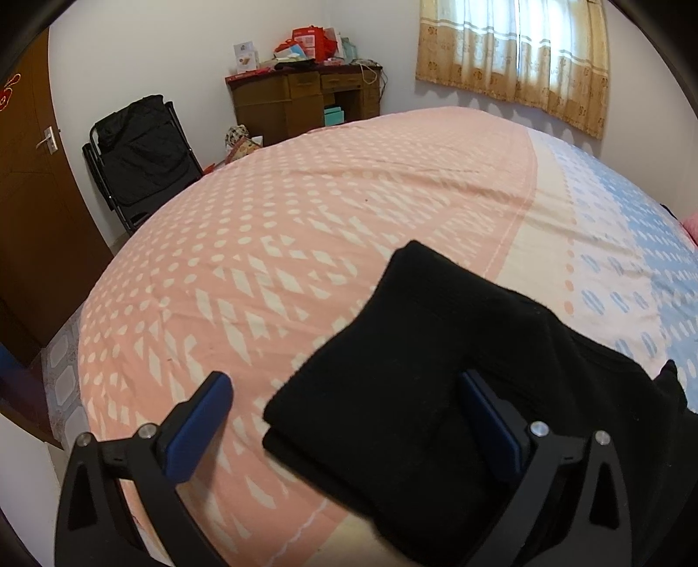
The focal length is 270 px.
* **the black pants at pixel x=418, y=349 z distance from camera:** 116 millimeters.
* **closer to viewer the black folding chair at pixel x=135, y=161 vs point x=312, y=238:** Point x=312, y=238.
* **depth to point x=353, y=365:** 113 millimeters.
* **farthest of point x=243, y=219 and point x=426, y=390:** Point x=243, y=219.
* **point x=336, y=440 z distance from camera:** 92 millimeters.
